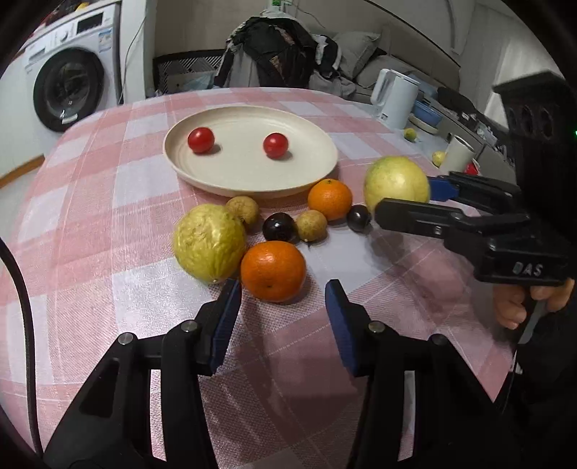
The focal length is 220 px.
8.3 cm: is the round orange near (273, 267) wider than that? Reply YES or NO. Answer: NO
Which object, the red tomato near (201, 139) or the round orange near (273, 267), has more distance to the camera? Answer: red tomato
